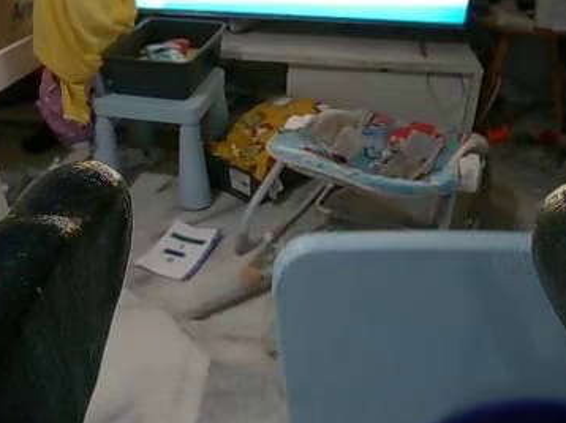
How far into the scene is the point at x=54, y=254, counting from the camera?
Depth: 73 mm.
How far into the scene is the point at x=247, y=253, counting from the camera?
Depth: 1379 mm.
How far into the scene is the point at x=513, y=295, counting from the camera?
Depth: 480 mm.
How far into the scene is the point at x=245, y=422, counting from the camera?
Depth: 1112 mm.
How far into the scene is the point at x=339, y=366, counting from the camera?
Depth: 513 mm.
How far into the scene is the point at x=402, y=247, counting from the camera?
Depth: 465 mm.
